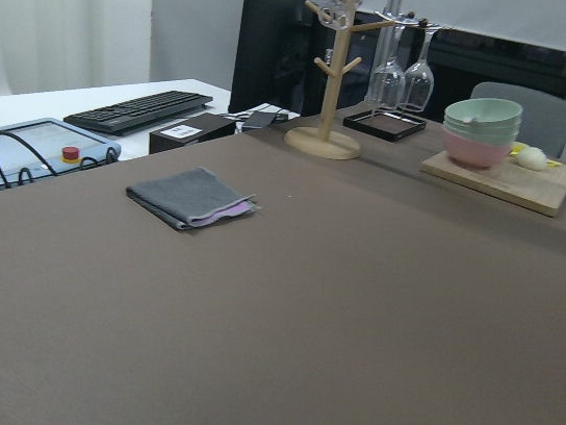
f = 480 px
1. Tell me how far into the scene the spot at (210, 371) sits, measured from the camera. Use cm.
37.8
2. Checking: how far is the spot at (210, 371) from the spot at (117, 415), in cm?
7.5
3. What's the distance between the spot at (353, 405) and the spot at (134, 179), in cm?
44.2
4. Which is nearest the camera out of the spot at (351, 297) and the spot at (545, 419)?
spot at (545, 419)
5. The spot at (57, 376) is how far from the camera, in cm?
35.2
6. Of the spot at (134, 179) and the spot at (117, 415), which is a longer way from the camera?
spot at (134, 179)
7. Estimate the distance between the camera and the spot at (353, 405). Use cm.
36.8
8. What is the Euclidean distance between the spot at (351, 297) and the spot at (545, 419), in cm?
19.6
